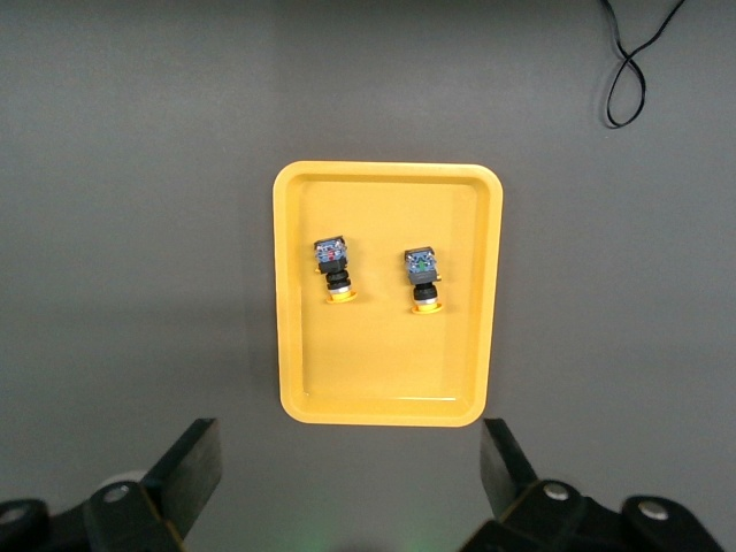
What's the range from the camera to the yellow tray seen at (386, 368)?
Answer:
I'd say 59.5 centimeters.
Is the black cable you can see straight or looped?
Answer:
The cable is looped, crossing over itself.
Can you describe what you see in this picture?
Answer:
Two small button-like parts with yellow ends lie in a yellow tray on a grey surface, with black gripper fingers at the bottom corners and a black cable at the top right.
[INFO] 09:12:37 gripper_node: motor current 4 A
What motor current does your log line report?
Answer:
4 A
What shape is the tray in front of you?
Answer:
A rectangle with rounded corners
